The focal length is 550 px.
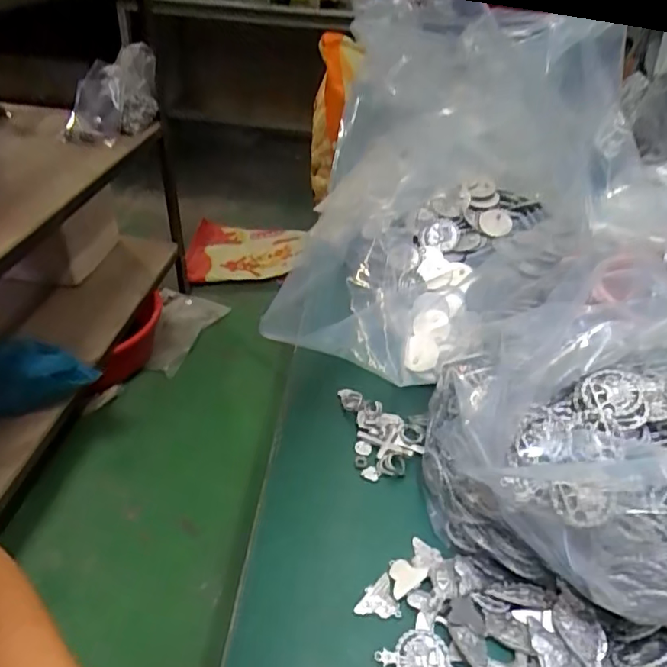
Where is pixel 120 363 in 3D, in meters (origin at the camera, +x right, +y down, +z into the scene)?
(-0.560, 0.079, 1.451)

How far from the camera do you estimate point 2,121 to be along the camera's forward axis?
1395 mm

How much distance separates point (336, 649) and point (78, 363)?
0.964 metres

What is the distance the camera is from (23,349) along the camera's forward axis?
1.154 meters

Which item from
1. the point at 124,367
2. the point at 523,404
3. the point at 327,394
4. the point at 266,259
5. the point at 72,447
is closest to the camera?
the point at 523,404

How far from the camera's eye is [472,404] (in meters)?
0.399

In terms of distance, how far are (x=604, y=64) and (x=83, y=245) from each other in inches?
47.98

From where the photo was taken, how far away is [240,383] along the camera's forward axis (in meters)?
1.579

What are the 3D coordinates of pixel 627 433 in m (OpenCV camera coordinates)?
(0.175, 0.060, 0.329)

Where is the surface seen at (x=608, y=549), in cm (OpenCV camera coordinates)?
(15.8, 12.4, 31.7)

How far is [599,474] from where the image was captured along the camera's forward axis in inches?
12.59

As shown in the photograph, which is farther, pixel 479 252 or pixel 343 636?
pixel 479 252

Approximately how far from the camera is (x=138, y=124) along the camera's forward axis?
4.458ft

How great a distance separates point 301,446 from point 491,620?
0.661 feet

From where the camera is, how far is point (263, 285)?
73.47 inches

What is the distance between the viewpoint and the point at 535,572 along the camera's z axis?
39.0 centimetres

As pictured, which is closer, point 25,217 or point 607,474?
point 607,474

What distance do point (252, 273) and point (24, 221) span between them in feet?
2.874

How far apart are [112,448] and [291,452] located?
1.028 meters

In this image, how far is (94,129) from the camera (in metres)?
1.333

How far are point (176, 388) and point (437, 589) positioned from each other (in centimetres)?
124.9

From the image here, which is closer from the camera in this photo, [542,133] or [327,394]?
[327,394]

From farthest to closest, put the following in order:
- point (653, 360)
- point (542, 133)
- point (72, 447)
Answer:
point (72, 447) → point (542, 133) → point (653, 360)
